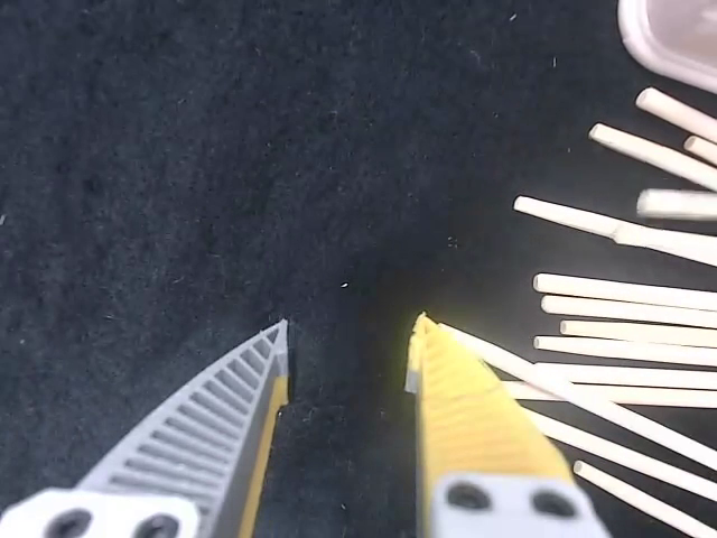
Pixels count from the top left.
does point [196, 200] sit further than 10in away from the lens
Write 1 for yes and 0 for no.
0
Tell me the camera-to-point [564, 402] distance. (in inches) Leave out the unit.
6.3
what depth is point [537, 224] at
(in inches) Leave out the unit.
6.0
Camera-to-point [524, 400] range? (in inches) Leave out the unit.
6.3
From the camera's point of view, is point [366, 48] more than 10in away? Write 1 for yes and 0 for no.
0
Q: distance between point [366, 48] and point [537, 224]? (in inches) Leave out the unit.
2.8
